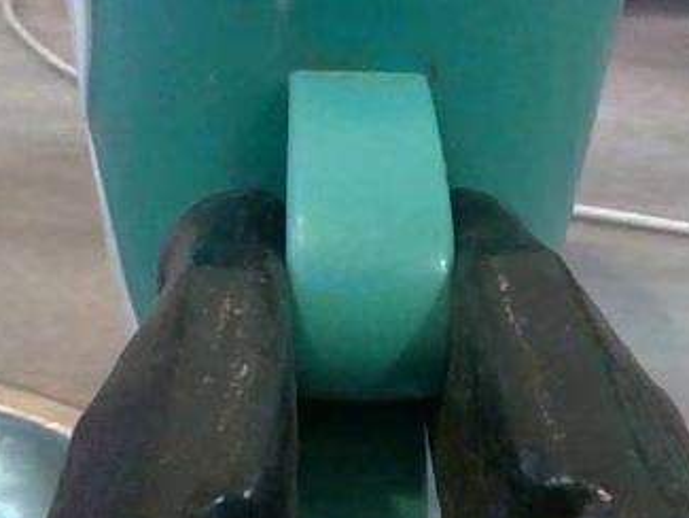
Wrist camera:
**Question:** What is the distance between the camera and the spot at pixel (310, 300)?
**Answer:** 2.8 inches.

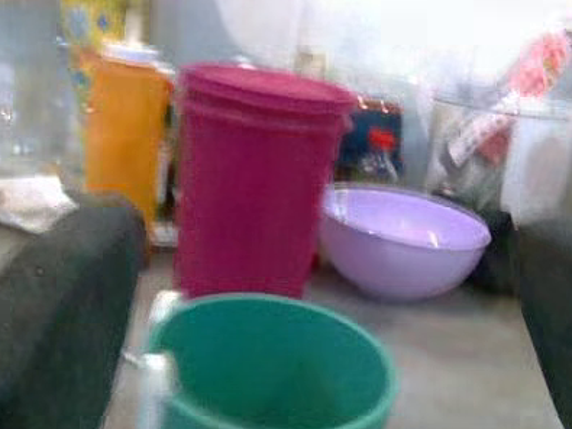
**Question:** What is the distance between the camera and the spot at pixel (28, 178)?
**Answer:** 22.3 inches.

